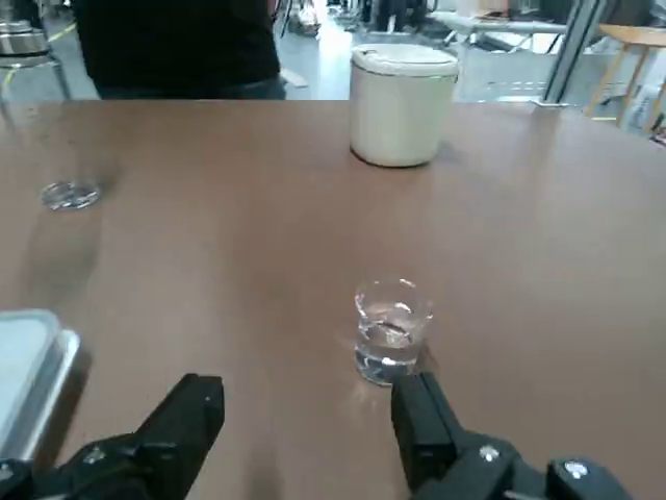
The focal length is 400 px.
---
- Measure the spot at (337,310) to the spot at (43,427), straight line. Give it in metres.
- Roughly 0.203 meters.
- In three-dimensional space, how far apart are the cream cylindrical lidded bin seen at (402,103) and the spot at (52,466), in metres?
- About 0.475 meters.
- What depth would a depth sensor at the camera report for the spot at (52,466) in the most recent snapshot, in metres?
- It's 0.220 meters away.
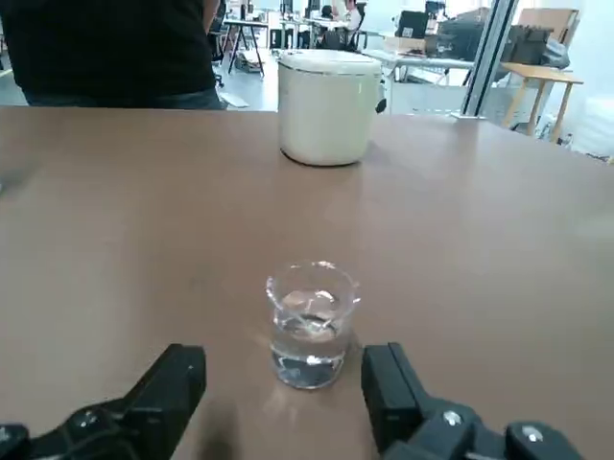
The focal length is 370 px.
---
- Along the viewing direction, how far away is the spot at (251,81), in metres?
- Somewhere near 5.019 meters.
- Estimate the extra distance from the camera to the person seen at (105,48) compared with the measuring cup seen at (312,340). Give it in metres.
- 0.456 meters more distance.
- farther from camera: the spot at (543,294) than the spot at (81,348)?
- Yes.
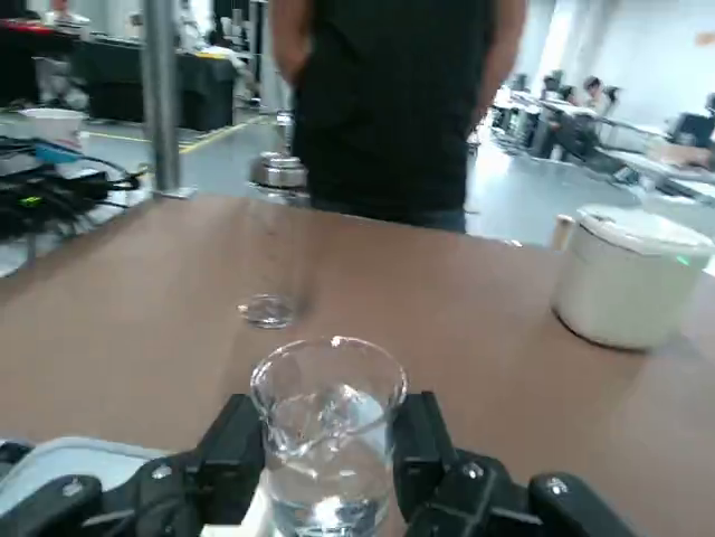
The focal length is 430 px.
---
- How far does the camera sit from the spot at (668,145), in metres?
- Somewhere near 2.243 meters.
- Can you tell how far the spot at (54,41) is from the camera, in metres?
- Approximately 4.979 meters.
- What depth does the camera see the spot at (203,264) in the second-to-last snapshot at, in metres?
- Its depth is about 0.305 meters.
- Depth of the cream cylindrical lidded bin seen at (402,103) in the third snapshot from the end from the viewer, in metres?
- About 0.498 meters from the camera.
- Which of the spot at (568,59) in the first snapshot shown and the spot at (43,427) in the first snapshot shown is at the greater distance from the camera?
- It's the spot at (568,59) in the first snapshot shown.
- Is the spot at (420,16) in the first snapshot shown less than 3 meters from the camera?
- No.
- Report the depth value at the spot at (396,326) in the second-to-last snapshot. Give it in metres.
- 0.261 meters from the camera.
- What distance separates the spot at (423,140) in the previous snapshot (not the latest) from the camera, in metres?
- Maybe 0.679 meters.
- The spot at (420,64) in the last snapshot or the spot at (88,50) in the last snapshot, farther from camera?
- The spot at (88,50) in the last snapshot is more distant.
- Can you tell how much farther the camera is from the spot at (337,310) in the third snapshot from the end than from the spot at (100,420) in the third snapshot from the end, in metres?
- I'd say 0.088 meters.
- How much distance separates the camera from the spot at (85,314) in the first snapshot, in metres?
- It's 0.311 meters away.
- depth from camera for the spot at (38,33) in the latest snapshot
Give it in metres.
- About 4.928 meters.
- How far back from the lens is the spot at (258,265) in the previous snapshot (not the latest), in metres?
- I'd estimate 0.309 meters.
